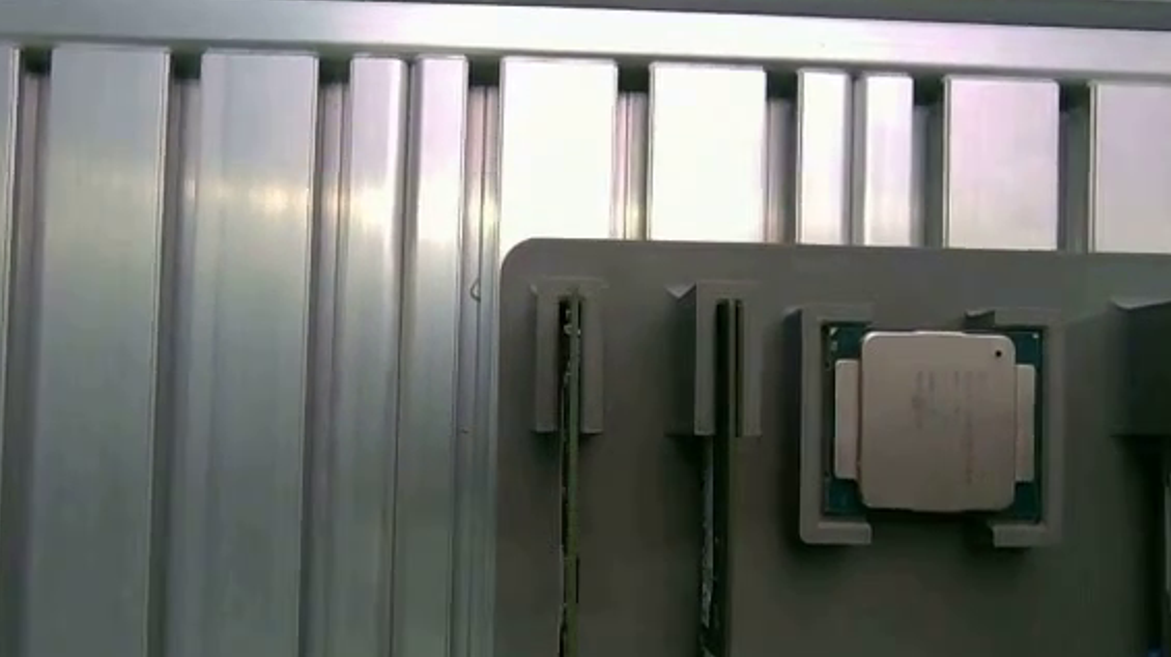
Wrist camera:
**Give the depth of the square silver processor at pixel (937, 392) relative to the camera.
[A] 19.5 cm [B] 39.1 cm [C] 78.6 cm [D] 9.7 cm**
[A]

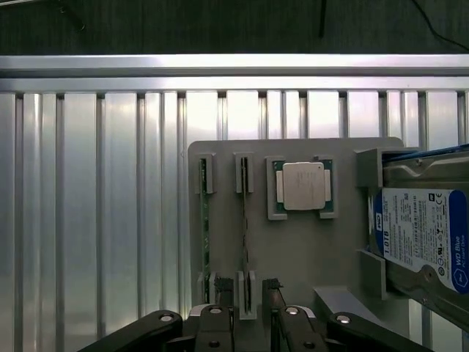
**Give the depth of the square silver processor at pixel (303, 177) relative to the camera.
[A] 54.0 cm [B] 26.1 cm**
[B]

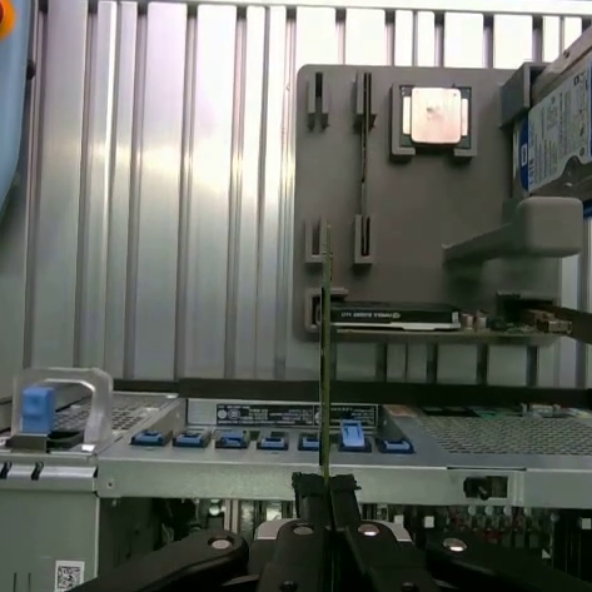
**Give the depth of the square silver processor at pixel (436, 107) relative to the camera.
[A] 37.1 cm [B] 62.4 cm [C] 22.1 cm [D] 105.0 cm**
[A]

